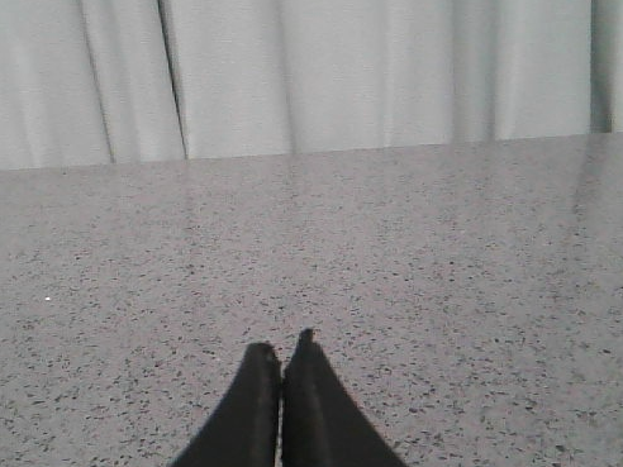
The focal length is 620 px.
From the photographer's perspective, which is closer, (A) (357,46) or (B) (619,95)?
(A) (357,46)

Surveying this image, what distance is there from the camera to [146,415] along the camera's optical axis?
0.848ft

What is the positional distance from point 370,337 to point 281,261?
0.10 m

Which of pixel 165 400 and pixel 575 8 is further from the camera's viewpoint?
pixel 575 8

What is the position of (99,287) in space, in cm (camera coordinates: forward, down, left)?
(36.3, 3.2, 12.4)

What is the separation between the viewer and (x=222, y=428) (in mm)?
83

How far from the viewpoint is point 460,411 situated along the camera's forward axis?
0.834ft

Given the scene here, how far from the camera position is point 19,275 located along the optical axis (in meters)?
0.38

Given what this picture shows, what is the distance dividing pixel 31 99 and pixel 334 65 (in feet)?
0.93

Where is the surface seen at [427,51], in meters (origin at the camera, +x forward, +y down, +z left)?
(0.571, -0.166, -0.105)

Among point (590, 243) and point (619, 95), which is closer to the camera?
point (590, 243)

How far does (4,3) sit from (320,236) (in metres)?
0.36

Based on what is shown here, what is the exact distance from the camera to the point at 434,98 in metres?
0.59

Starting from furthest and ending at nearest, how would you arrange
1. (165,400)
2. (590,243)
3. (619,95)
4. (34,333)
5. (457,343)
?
(619,95)
(590,243)
(34,333)
(457,343)
(165,400)

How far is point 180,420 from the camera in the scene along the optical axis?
0.834 feet

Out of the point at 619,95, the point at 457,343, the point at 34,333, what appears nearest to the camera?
the point at 457,343

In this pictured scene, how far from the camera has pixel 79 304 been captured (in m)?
0.35

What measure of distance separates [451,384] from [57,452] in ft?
0.53

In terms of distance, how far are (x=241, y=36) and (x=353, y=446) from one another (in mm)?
521

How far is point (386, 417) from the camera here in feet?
0.83

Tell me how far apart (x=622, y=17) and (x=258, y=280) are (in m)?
0.45

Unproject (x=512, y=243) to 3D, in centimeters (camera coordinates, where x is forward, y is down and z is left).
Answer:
(39.5, 0.6, -12.4)

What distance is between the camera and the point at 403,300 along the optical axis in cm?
33.7
